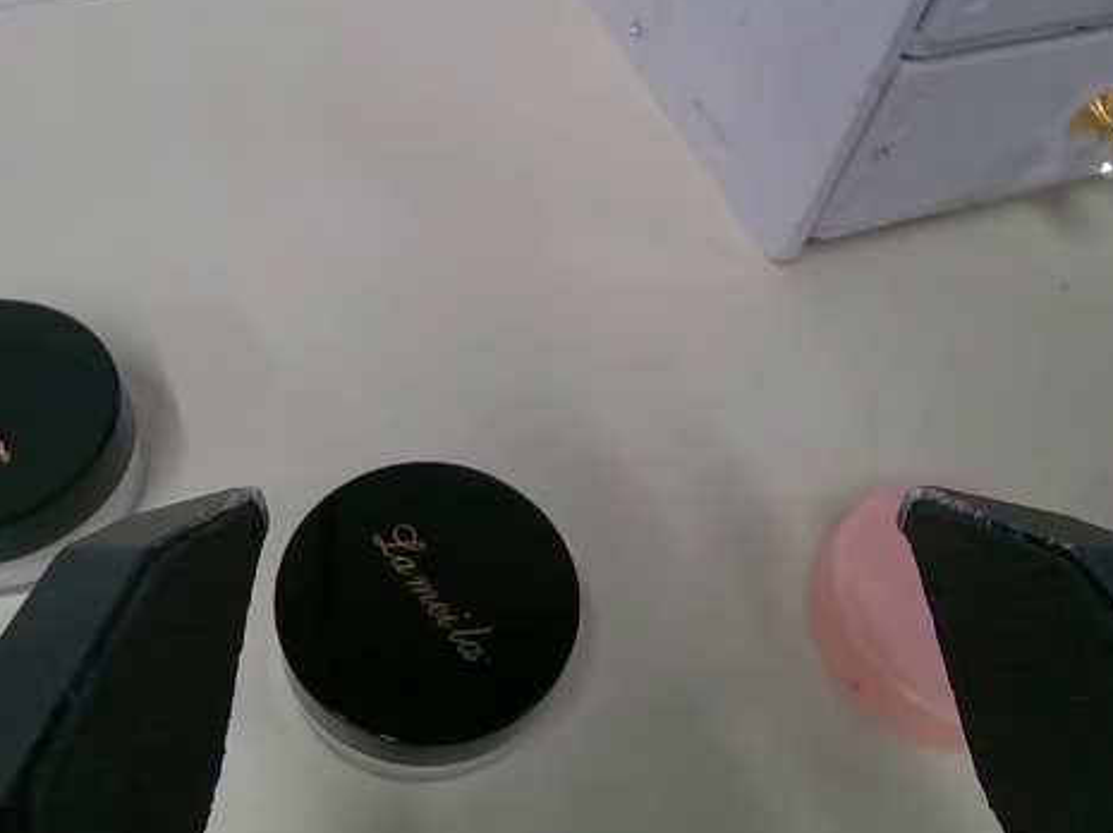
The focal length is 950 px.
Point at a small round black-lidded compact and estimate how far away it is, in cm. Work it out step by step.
Pixel: (429, 590)
Edge pixels: (288, 665), (571, 562)
Size in pixels = sqrt((571 - 288)**2 + (665 - 562)**2) = 301 px
True size ~ 4.8 cm
Depth = focal length * true size / size in pixels = 950 * 4.8 / 301 = 15.1 cm
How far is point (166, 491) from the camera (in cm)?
18.8
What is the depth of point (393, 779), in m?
0.16
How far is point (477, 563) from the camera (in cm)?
15.6
